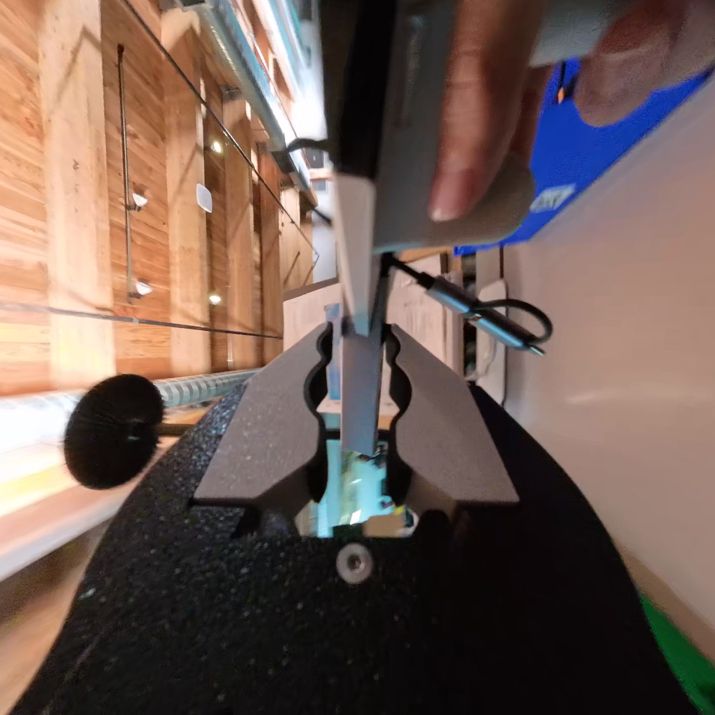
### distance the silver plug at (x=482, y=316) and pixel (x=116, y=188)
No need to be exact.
approx. 387 cm

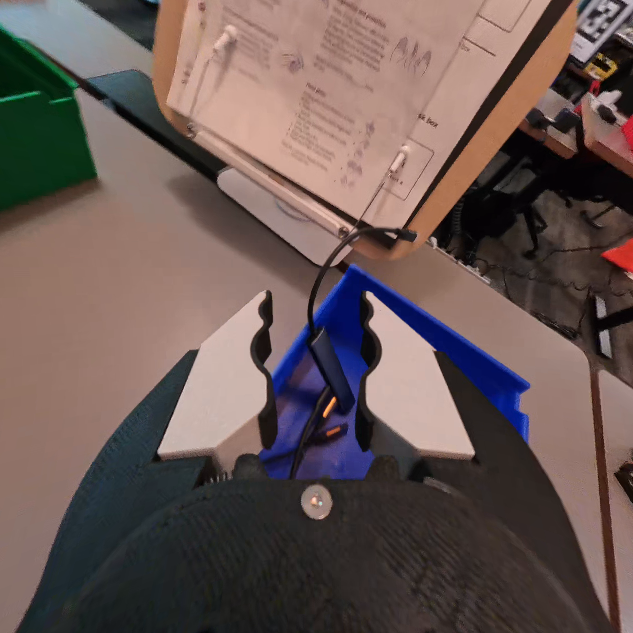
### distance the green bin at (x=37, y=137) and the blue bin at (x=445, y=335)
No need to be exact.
approx. 45 cm

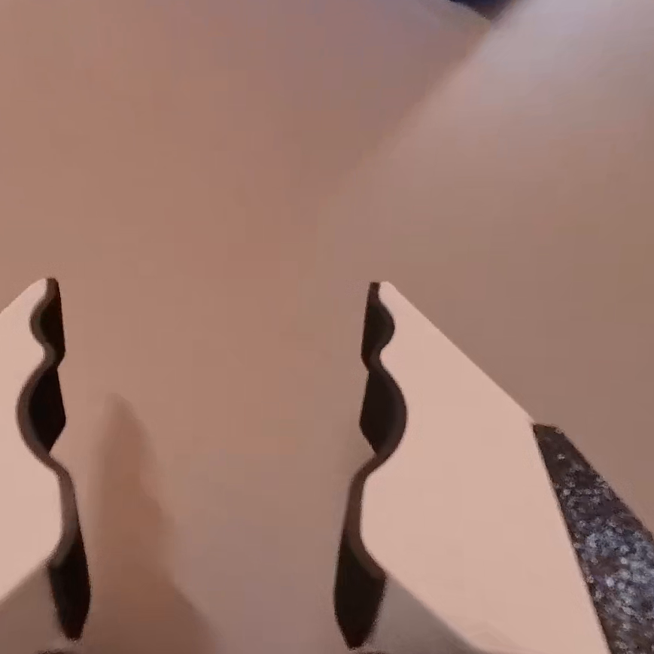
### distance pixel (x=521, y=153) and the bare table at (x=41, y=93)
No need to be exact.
approx. 22 cm

